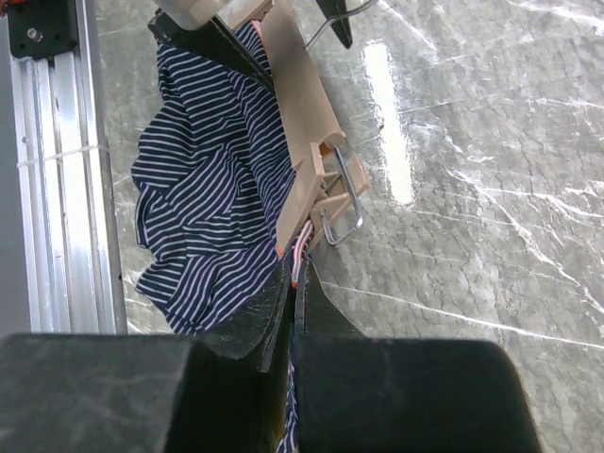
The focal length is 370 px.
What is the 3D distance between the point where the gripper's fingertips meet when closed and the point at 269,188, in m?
0.167

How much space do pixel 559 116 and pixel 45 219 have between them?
46.6 centimetres

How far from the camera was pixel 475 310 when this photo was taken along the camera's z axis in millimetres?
290

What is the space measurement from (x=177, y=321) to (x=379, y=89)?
10.47 inches

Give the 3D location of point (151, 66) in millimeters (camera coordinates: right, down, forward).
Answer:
(-152, -152, 354)

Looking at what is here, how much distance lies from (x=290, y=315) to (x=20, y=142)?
0.407 meters

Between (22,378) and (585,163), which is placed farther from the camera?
(585,163)

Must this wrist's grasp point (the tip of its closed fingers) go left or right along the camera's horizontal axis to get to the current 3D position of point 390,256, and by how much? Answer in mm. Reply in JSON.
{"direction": "right", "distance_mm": 72}

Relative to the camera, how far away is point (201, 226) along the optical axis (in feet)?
1.057

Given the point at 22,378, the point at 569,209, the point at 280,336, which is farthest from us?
the point at 569,209

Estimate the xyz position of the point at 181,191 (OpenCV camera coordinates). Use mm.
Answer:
(-111, -29, 324)

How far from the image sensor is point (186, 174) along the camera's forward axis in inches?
12.84

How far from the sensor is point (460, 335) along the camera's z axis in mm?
290

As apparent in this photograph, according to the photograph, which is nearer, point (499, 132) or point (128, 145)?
point (499, 132)

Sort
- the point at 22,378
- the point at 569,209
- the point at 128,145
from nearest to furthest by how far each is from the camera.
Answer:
the point at 22,378 < the point at 569,209 < the point at 128,145

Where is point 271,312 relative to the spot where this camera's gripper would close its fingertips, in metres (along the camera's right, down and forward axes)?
(-0.004, 0.004, -0.056)

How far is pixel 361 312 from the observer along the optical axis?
0.304 metres

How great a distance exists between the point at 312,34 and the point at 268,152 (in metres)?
0.118

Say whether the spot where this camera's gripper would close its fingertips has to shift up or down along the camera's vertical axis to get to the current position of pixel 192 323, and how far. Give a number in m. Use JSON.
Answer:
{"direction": "down", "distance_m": 0.067}

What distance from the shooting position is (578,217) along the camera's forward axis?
0.283 metres

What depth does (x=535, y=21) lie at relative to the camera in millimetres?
300

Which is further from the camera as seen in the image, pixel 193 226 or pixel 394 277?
pixel 193 226

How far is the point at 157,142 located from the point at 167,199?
0.167ft

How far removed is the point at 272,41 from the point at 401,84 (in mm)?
121

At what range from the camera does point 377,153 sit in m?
0.312

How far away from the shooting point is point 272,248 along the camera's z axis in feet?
1.028

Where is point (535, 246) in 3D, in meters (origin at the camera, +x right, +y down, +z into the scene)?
(0.177, 0.017, 0.287)
